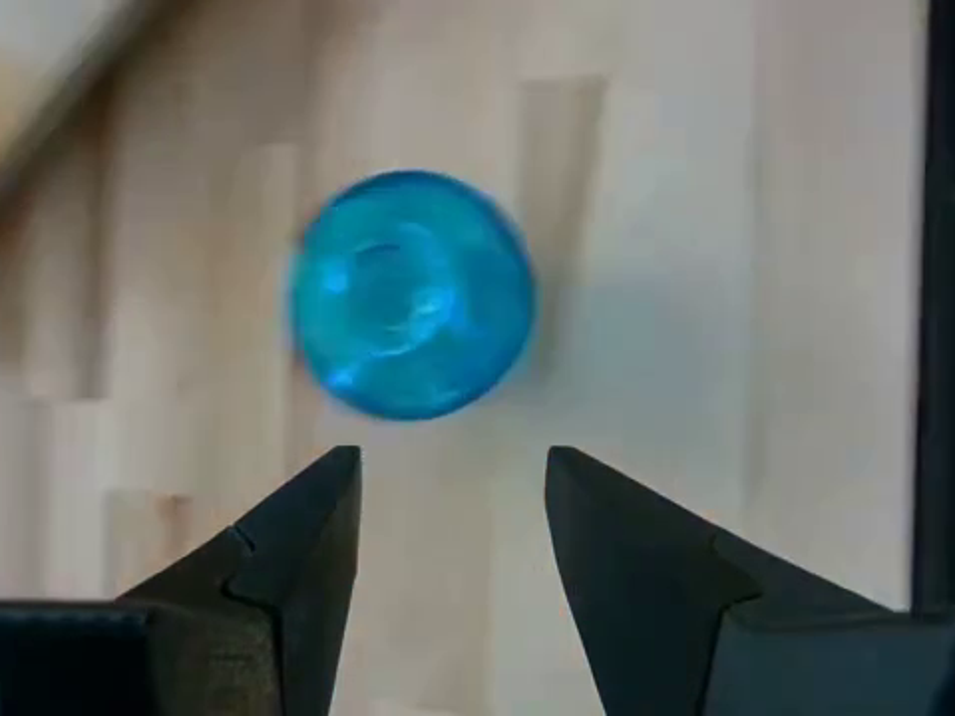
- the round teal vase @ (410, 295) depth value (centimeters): 16.1
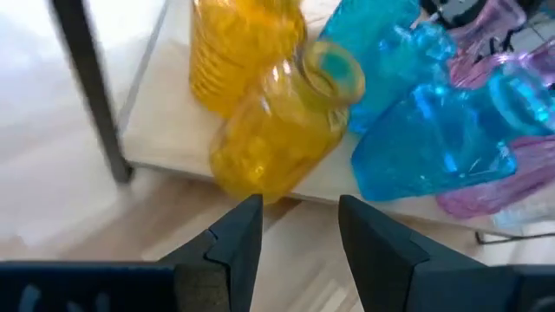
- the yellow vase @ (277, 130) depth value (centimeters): 15.0
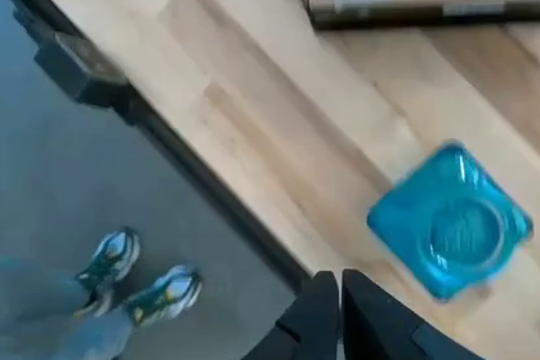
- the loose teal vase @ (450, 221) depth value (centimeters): 20.6
